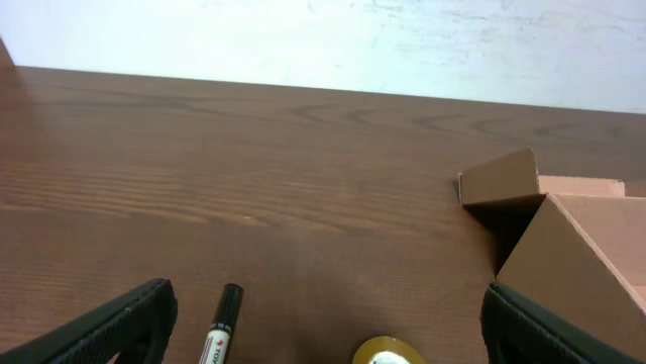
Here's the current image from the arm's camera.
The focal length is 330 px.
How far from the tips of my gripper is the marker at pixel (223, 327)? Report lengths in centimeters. Roughly 16.8 centimeters.
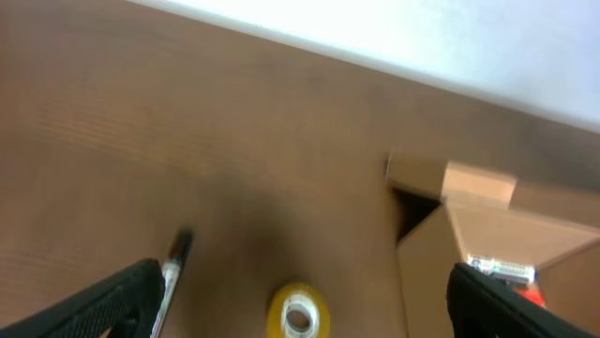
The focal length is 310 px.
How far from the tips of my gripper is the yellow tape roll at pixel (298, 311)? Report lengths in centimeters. Roughly 20.8 centimeters.
